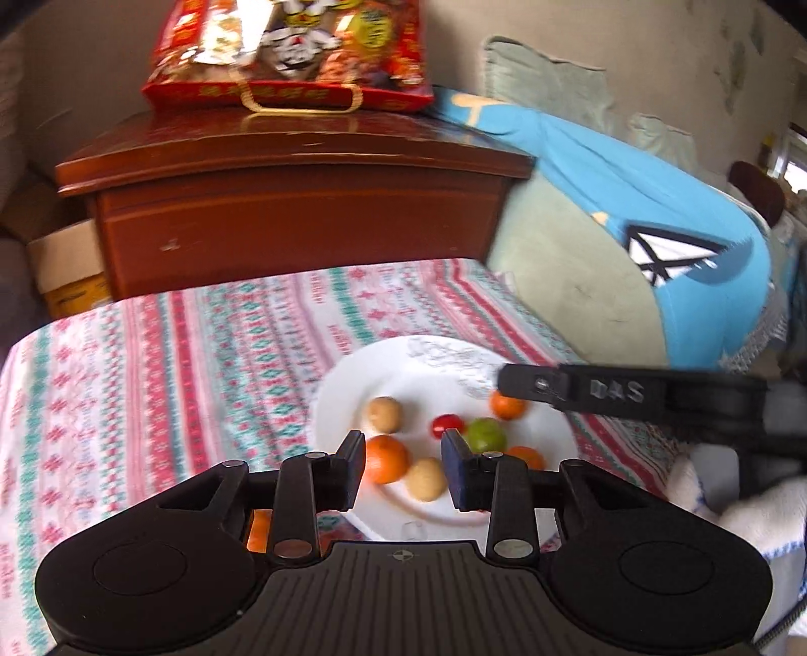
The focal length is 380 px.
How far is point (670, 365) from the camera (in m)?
0.30
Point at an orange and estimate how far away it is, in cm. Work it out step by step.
Location: (388, 456)
Endpoints: (387, 435), (387, 483)
Span in the image = 483 - 435 = 48 px
Real span ≈ 3.0 cm
Depth = focal length · real span / span in the image = 380 · 3.0 / 48 = 23.8 cm
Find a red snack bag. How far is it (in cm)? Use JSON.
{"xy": [276, 53], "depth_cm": 34.8}
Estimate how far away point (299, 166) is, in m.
0.29
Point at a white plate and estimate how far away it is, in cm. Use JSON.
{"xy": [435, 377], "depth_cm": 32.1}
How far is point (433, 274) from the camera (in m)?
0.44
